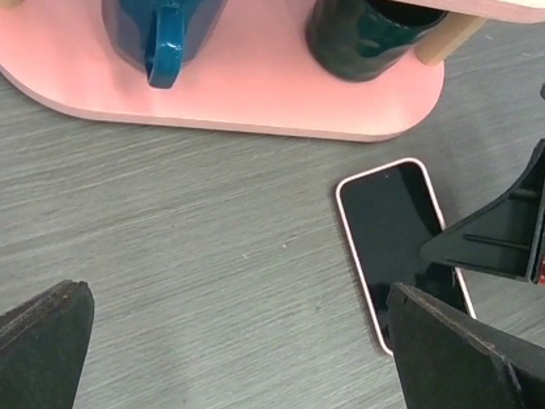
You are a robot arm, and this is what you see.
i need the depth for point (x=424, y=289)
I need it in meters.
0.429 meters
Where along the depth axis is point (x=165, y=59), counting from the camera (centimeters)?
28.6 centimeters
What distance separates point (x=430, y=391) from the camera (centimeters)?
11.7 centimeters
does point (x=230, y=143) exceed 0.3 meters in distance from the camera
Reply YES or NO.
YES
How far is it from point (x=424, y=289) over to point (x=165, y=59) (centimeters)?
27.8 centimeters
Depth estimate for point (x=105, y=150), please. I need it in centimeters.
38.3 centimeters
